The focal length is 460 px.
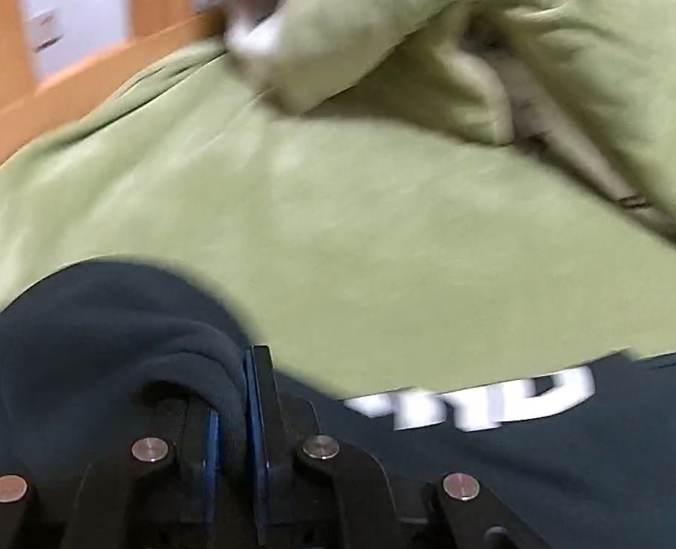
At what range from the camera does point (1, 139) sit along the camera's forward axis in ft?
0.913

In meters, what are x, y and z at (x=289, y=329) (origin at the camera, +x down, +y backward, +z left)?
(0.032, -0.258, 0.027)

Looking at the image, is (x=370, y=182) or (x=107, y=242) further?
(x=370, y=182)

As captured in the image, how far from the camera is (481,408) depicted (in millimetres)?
235

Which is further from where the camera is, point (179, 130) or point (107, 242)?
point (179, 130)

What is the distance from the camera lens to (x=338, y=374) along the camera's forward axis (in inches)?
9.59

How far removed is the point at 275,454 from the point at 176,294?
0.095 metres

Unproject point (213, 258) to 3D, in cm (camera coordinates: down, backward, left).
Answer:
(-1.0, -28.3, 8.0)

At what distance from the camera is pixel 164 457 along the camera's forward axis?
0.233 feet

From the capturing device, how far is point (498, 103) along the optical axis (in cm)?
41.9

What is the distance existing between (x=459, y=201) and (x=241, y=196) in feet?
0.595

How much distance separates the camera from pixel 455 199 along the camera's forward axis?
37.3 centimetres

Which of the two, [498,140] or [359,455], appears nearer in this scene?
[359,455]

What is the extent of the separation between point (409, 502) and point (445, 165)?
37.3 centimetres

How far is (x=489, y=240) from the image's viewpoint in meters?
0.344

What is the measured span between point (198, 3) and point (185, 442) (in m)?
0.556

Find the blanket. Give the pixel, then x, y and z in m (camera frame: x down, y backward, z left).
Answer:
[311, 217], at (-0.041, -0.326, 0.019)

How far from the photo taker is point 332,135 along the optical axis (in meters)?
0.409
